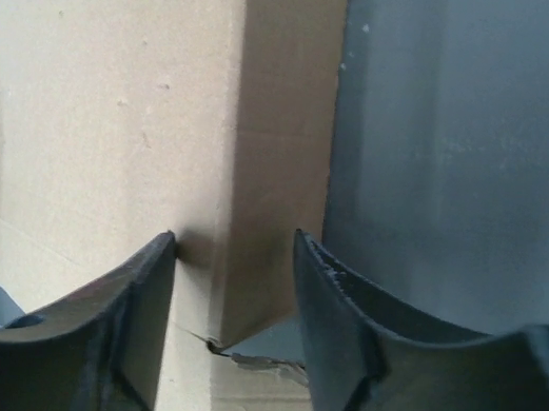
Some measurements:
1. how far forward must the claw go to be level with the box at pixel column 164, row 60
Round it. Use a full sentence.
The fingertips would come level with the box at pixel column 164, row 60 after a forward move of 5 cm.
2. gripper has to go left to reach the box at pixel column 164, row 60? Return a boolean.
True
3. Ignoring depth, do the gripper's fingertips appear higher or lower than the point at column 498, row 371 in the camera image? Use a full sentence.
In the camera image, the gripper's fingertips appear higher than the point at column 498, row 371.
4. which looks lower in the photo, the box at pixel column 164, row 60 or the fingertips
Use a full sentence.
The fingertips are lower in the photo.
